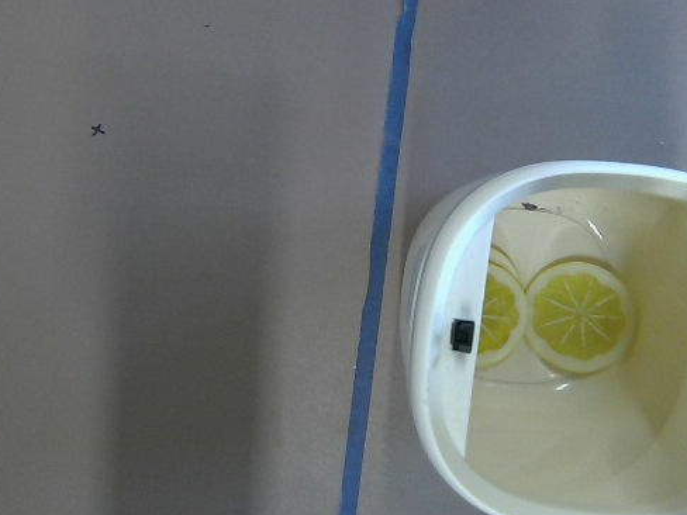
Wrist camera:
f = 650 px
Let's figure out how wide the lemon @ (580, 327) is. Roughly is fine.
5 cm.
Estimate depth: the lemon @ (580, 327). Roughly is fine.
35 cm.
